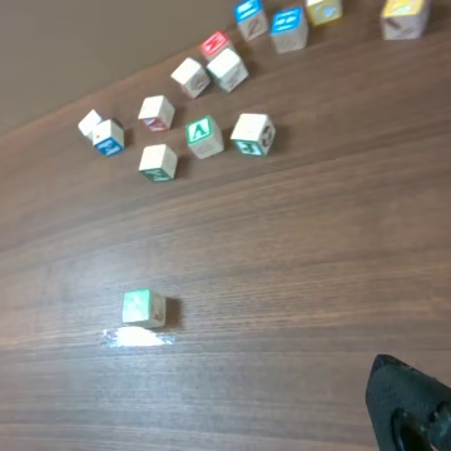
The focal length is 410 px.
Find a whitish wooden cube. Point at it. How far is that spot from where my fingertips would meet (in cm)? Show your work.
Where the fingertips would meet: pixel (170, 373), depth: about 9.5 cm
Whitish wooden cube: pixel (227, 67), depth: about 45.6 cm
Ahead = object depth - fingertip depth = 45.6 - 9.5 = 36.1 cm
Right of the fingertips: about 6.3 cm
Down from the fingertips: about -21.1 cm
Total distance = sqrt(ahead^2 + right^2 + down^2) = sqrt(36.1^2 + 6.3^2 + (-21.1)^2) = 42.3 cm
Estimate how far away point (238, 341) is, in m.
0.354
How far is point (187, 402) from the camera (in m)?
0.356
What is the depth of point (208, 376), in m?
0.355
